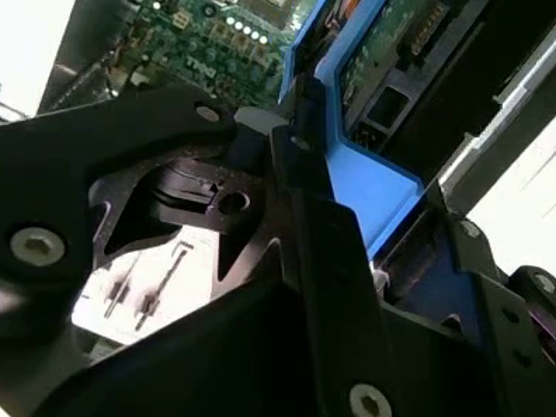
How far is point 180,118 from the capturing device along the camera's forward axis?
10.4cm

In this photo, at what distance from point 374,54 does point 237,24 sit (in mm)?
315

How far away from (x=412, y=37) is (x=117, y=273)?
0.546 meters

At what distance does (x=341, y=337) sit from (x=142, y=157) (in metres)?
0.044

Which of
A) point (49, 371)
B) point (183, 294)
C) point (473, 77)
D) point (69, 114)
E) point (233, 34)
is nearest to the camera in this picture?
point (49, 371)

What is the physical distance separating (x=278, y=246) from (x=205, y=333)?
2.4 centimetres

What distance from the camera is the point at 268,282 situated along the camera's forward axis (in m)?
0.087

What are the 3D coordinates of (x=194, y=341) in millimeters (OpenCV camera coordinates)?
(-11, 17, 73)

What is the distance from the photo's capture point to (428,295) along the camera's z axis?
118 millimetres

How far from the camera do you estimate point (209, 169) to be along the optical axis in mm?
108

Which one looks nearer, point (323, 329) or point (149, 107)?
point (323, 329)

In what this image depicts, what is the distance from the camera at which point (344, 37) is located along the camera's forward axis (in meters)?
0.161

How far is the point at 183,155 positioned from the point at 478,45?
68 mm

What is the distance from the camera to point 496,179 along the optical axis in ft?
1.051

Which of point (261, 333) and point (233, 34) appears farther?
point (233, 34)

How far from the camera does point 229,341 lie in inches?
2.95

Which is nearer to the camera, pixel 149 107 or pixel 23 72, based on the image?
pixel 149 107

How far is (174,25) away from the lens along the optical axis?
1.451 feet

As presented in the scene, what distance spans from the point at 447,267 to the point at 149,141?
0.214 ft

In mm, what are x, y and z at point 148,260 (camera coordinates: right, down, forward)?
(-137, 54, 604)

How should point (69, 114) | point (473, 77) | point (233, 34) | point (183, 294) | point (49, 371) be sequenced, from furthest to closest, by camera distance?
point (183, 294), point (233, 34), point (473, 77), point (69, 114), point (49, 371)

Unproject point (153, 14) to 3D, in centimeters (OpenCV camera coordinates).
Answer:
(-9.9, -15.4, 44.0)

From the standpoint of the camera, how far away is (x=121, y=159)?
0.090 meters
